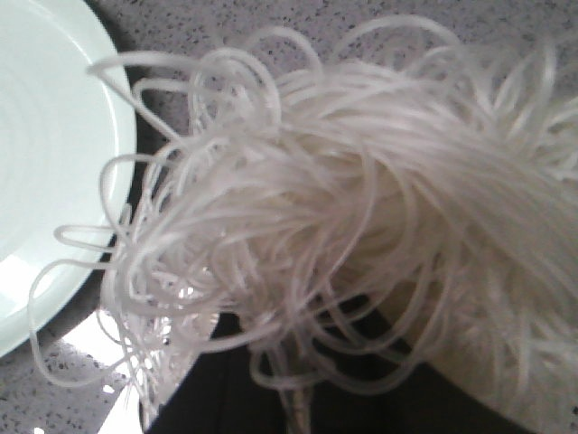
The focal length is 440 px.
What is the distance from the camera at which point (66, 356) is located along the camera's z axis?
177mm

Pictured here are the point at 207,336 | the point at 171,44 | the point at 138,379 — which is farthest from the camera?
the point at 171,44

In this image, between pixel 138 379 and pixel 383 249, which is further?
pixel 138 379

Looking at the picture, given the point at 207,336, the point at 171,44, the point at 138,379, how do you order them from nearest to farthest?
the point at 207,336 < the point at 138,379 < the point at 171,44

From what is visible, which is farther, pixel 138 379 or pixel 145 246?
pixel 138 379

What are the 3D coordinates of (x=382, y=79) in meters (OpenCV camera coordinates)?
(0.029, -0.038, 0.134)

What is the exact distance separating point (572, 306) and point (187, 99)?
16.2 centimetres

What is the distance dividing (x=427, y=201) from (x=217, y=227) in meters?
0.060

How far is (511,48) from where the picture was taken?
217 millimetres

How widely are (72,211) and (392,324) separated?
135mm

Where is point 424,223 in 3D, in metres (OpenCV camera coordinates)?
(0.039, 0.005, 0.125)

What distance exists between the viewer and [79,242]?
0.166m

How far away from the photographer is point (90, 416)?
174 mm

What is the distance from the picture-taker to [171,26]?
204mm

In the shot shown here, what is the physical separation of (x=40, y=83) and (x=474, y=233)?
0.587ft

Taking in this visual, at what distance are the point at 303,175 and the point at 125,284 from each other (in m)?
0.058

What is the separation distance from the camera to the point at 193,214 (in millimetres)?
121

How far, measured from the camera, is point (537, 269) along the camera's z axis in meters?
0.123

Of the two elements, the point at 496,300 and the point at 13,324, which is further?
the point at 13,324

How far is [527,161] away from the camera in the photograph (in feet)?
0.454

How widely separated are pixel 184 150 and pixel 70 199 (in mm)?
76

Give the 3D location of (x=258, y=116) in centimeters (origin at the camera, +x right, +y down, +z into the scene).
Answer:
(-0.8, -2.6, 12.8)

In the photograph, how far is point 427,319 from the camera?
113 mm
